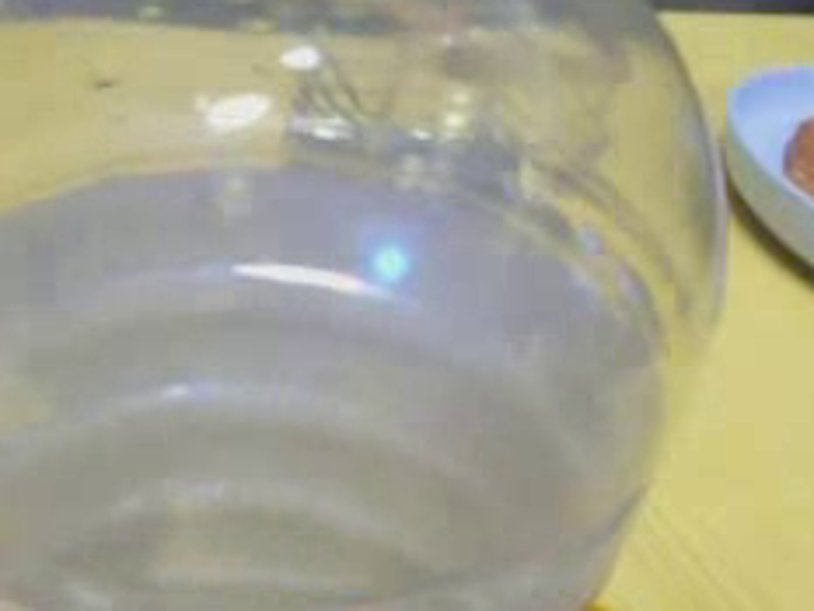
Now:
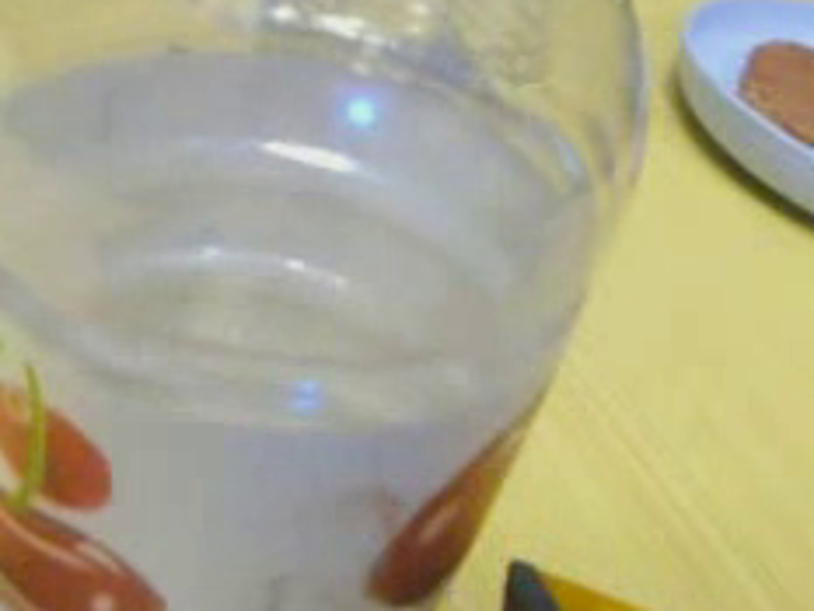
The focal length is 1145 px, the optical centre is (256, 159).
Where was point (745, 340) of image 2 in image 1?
[802, 437]
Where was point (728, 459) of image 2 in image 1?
[791, 569]
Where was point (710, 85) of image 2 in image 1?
[756, 166]
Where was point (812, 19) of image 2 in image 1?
out of view
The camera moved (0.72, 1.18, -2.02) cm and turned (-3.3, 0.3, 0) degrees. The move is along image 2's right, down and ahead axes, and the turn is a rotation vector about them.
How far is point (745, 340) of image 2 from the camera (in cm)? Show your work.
In image 1: (802, 437)
Lens distortion: too large to triangulate
Depth by eye ≈ 31.3 cm
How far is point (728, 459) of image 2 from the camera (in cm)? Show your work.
In image 1: (791, 569)
Lens distortion: too large to triangulate
Depth by eye ≈ 26.2 cm
